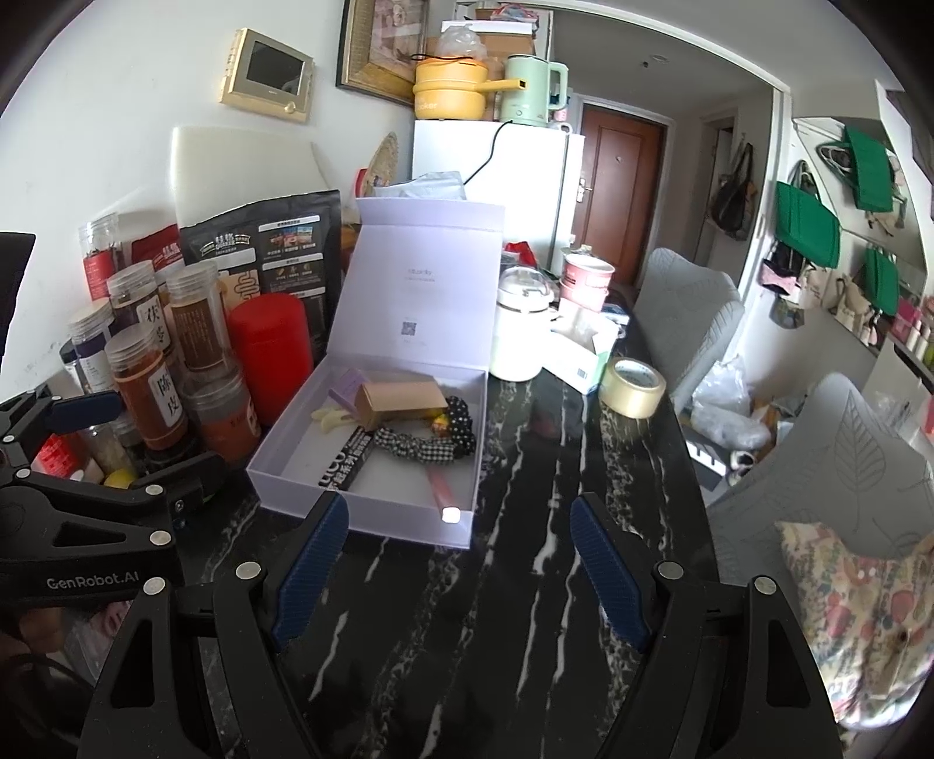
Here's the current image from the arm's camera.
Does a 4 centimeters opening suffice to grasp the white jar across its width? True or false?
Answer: false
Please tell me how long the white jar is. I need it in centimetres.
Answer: 17
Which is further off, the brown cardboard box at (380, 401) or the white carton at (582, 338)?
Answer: white carton
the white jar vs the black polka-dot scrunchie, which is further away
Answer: white jar
